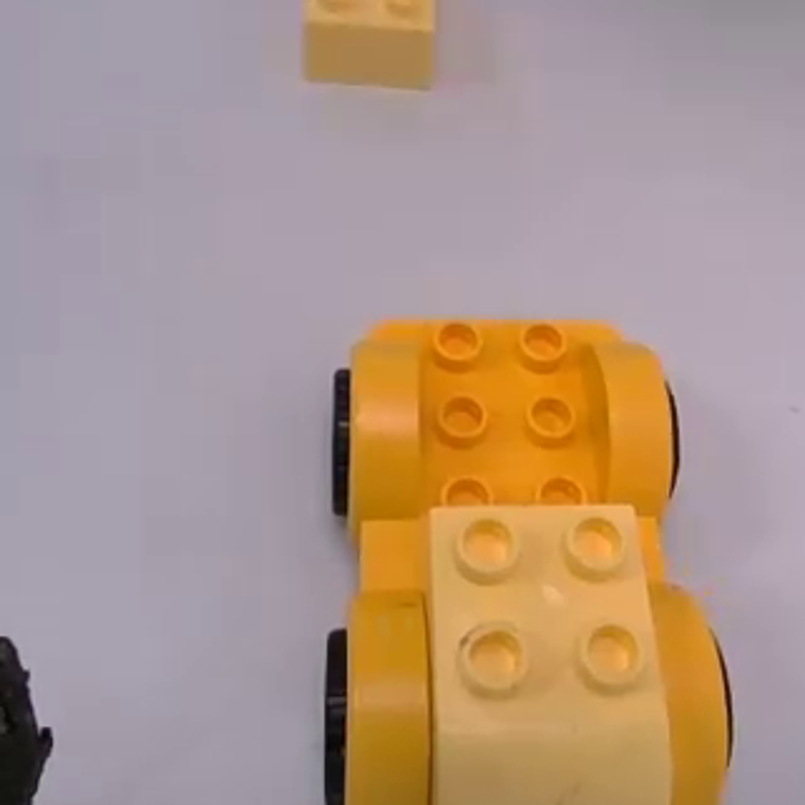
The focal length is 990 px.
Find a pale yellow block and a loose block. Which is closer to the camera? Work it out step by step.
Pale yellow block: pixel (549, 720), depth ~ 13.3 cm
Loose block: pixel (368, 16), depth ~ 24.2 cm
Depths: 13.3 < 24.2
Closer: pale yellow block
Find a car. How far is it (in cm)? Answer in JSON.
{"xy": [506, 418], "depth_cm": 18.0}
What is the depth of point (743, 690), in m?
0.178
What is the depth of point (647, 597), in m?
0.144
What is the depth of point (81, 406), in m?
0.193
